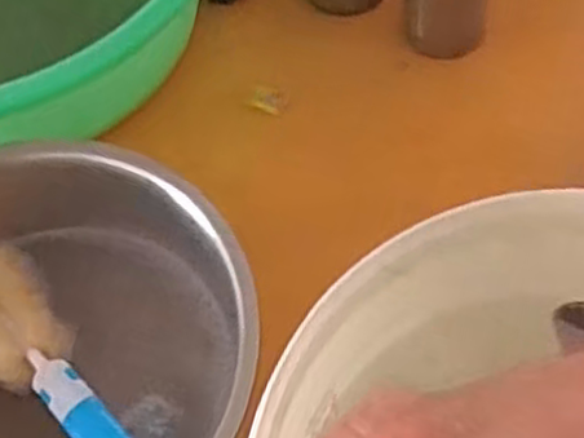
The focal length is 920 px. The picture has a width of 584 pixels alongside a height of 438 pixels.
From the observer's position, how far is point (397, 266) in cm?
39.3

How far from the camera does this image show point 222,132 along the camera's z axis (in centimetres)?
73.0

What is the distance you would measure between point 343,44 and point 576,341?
41.5 centimetres

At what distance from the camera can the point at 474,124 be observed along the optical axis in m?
0.74

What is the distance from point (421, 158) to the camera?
740 millimetres

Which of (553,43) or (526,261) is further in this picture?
(553,43)

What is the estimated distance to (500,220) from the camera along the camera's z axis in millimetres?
392

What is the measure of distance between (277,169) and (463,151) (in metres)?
0.15

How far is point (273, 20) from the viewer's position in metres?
0.76

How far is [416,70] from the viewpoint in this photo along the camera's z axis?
73.8cm

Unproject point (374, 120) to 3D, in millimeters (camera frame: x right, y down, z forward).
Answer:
(66, -79, 736)

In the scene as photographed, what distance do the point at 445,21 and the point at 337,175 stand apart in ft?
0.50

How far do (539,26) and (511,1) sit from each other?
32 mm

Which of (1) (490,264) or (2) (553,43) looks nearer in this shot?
(1) (490,264)

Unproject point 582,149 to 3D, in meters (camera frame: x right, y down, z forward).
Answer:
(0.243, -0.058, 0.753)

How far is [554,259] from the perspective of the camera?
395 mm

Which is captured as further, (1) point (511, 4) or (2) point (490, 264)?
(1) point (511, 4)

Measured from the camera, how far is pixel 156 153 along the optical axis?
2.359 ft

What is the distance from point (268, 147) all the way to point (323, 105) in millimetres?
57

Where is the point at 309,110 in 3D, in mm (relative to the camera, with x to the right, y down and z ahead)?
(14, -88, 738)

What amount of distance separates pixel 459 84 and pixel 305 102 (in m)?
0.13
